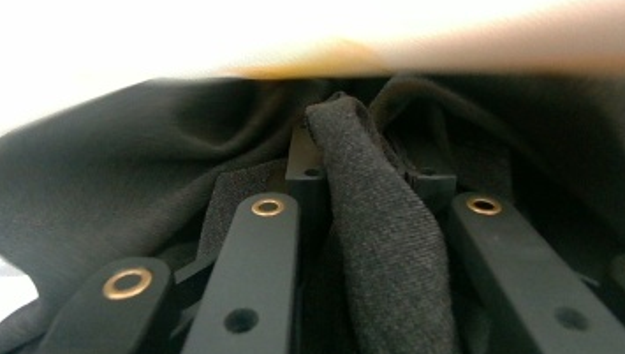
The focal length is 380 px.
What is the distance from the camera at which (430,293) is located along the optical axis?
6.7cm

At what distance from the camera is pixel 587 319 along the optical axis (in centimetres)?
5.0

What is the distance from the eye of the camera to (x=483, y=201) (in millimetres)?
77

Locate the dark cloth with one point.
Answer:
[381, 245]

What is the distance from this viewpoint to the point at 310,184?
8.6 cm
